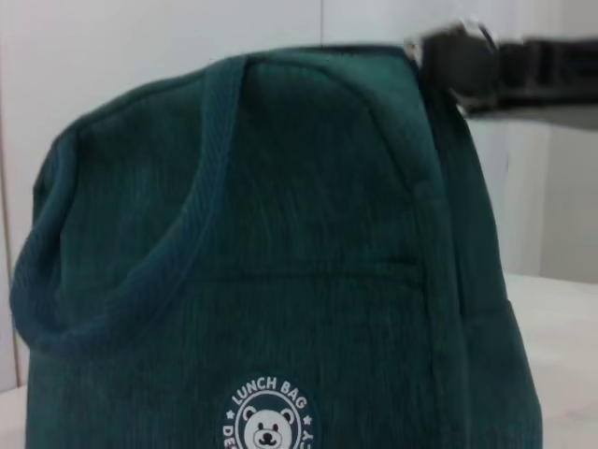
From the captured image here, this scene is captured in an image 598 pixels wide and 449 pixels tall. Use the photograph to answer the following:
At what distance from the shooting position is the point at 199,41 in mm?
484

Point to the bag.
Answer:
[308, 282]

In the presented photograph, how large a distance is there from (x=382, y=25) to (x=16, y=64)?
452 mm

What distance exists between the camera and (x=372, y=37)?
2.225 ft

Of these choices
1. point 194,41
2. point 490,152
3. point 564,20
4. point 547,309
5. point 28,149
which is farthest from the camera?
point 564,20

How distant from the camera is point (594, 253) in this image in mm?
1189

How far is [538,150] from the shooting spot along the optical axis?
118.2cm

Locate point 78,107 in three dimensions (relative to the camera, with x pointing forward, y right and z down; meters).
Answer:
(0.408, -0.152, -0.085)

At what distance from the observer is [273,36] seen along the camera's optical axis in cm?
55.1

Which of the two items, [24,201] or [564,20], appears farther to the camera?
[564,20]

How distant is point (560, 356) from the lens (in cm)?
46.0

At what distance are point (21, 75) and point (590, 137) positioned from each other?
111.7cm

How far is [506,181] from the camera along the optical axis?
1070mm

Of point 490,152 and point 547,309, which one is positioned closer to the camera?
point 547,309

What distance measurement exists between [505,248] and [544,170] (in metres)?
0.232

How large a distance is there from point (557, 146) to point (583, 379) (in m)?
0.908

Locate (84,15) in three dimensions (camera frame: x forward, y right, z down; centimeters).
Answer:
(40.4, -14.6, -14.9)

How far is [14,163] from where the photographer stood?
0.379 metres
